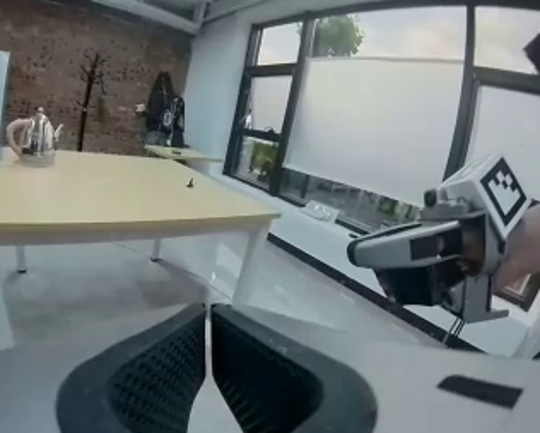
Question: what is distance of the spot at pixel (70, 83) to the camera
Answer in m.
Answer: 2.39 m

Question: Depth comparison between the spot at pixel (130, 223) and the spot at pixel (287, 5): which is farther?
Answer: the spot at pixel (287, 5)

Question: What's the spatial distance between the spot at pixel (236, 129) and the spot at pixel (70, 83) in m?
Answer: 2.38 m

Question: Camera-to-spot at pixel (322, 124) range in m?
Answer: 2.64 m

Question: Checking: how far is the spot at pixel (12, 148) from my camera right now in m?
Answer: 0.64 m

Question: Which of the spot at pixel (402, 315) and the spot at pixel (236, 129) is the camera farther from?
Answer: the spot at pixel (236, 129)

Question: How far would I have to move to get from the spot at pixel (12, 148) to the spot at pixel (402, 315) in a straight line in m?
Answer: 2.59 m

